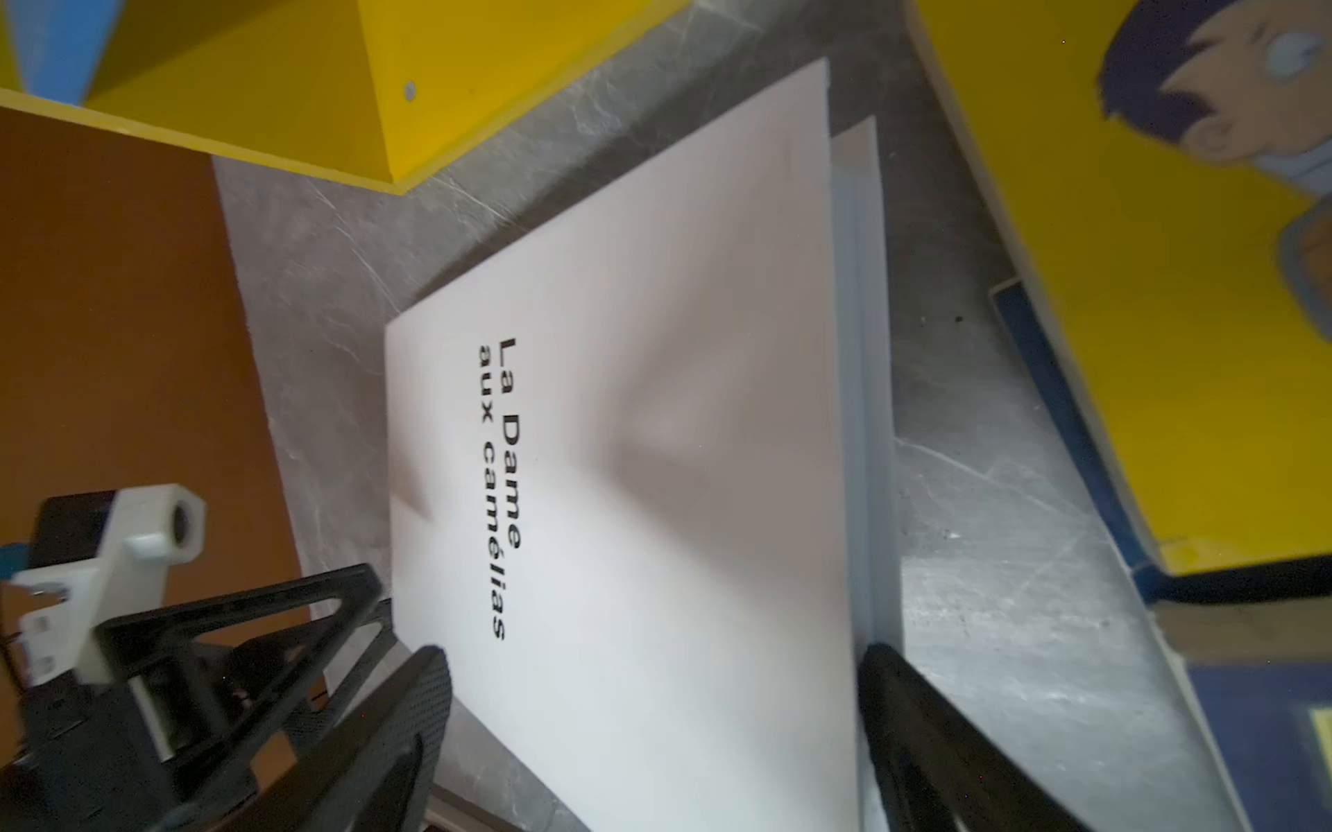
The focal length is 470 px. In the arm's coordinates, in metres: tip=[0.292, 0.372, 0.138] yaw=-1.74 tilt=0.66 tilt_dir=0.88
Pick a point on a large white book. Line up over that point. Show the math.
Large white book: pixel (645, 521)
Going straight down, the gripper lands at: (694, 616)
Error right in the picture: about -0.018 m
Error up in the picture: about 0.016 m
Picture right, in the arm's axes = (cos(yaw), sin(yaw)) = (cos(-1.74), sin(-1.74)) = (-0.168, -0.986)
Picture up, in the arm's axes = (-sin(yaw), cos(yaw)) = (0.986, -0.168)
Move = error right * picture right + error up * picture up = -0.018 * (-0.168, -0.986) + 0.016 * (0.986, -0.168) = (0.019, 0.015) m
New position = tip + move = (0.292, 0.372) + (0.019, 0.015) = (0.311, 0.387) m
Distance to move = sqrt(0.019^2 + 0.015^2) = 0.024 m
Lined up to begin with (within 0.02 m)? 0.024 >= 0.02, so no
